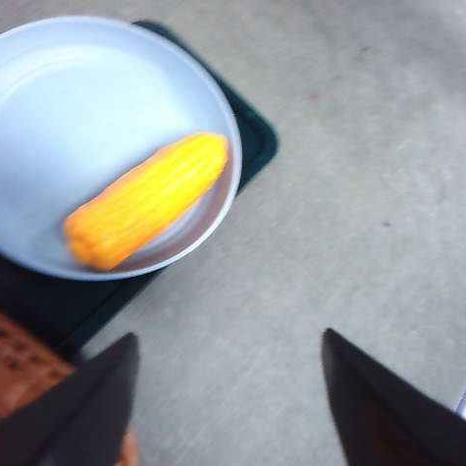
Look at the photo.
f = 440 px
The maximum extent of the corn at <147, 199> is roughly 13.6 cm.
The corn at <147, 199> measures 4.6 cm across.
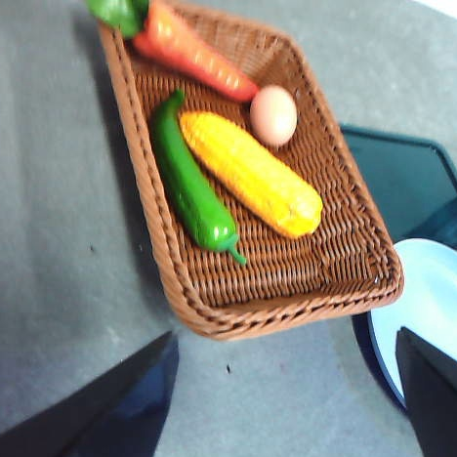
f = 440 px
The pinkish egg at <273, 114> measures 4.3 cm across.
